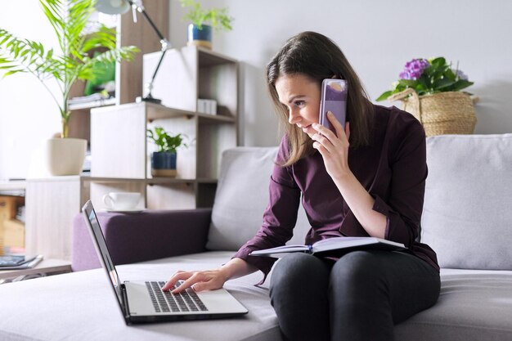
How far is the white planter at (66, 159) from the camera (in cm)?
215.6
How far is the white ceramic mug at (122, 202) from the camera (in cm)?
185.4
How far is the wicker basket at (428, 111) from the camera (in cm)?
193.5
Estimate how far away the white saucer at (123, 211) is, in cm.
186.7
